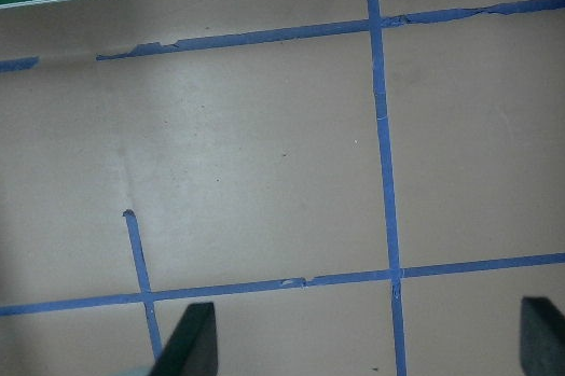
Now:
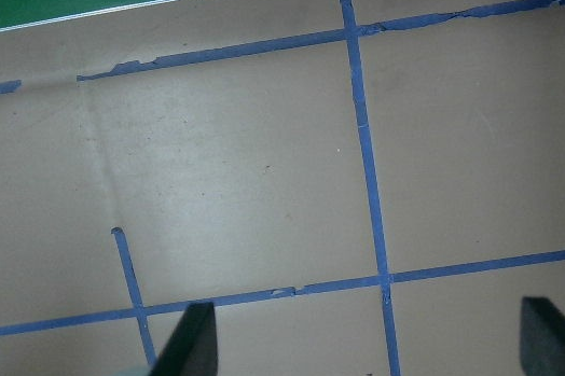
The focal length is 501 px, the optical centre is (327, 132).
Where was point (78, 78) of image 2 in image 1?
[97, 57]
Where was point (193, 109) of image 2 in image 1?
[212, 94]
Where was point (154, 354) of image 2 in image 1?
[160, 342]
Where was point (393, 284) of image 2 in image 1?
[403, 279]
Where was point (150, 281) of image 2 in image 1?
[159, 266]
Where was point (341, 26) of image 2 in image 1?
[365, 16]
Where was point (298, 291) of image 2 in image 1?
[307, 282]
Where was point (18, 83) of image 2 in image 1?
[36, 60]
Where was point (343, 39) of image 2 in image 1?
[367, 30]
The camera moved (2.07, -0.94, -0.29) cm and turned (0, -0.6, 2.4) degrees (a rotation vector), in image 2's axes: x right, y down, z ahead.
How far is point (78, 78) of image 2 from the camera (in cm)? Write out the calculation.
Same point in image 1: (97, 57)
Lens distortion: small
Corrected for the turn = (97, 57) rotated by (0, 0.6, -2.4) degrees = (100, 67)
Parallax in x = 100 - 78 = 22 px
Pixels from centre = 100 - 327 = -227 px
Depth = (focal length · move right - pixels from centre · move ahead) / parallax = (501 · 2.07 - (-227) · (-0.29)) / 22 = (1037.07 - 65.83) / 22 = 971.24 / 22 = 44.1 cm
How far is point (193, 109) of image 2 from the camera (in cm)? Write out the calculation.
Same point in image 1: (212, 94)
Lens distortion: small
Corrected for the turn = (212, 94) rotated by (0, 0.6, -2.4) degrees = (216, 99)
Parallax in x = 216 - 193 = 23 px
Pixels from centre = 216 - 327 = -111 px
Depth = (focal length · move right - pixels from centre · move ahead) / parallax = (501 · 2.07 - (-111) · (-0.29)) / 23 = (1037.07 - 32.19) / 23 = 1004.88 / 23 = 43.7 cm
